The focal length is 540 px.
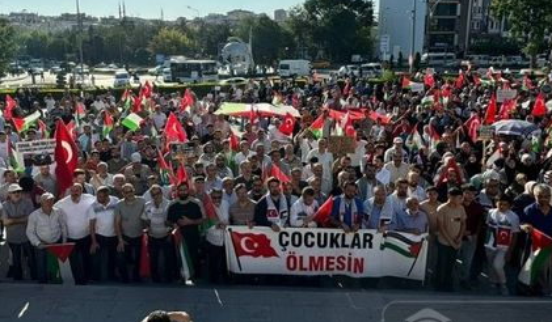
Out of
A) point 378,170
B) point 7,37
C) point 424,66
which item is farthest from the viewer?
point 424,66

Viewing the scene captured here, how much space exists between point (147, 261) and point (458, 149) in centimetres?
693

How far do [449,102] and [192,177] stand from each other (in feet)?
41.8

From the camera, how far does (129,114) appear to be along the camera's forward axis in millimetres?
15722

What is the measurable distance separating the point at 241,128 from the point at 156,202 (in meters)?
14.1

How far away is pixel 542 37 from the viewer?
60402 millimetres

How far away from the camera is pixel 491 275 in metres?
7.92

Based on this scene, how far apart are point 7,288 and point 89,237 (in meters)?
1.29

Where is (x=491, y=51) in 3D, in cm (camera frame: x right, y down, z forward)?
(2964, -1523, 7692)

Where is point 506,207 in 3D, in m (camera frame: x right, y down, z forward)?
(3.11, 0.62, 7.60)

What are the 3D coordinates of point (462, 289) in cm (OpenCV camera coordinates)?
(260, 181, 788)

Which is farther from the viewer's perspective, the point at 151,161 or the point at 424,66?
the point at 424,66

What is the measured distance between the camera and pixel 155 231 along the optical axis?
750cm

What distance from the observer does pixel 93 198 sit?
7.47m

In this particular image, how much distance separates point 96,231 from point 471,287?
5.39m

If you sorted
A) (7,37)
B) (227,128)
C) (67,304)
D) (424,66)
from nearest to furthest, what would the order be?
(67,304) → (227,128) → (7,37) → (424,66)

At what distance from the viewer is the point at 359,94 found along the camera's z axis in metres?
25.4

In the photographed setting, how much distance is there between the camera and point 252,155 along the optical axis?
10648 millimetres

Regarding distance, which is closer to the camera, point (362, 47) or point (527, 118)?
point (527, 118)

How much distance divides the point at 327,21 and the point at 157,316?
70805 millimetres

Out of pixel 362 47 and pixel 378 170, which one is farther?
pixel 362 47

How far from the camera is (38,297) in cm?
698

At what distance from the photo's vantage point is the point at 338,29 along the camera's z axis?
235ft
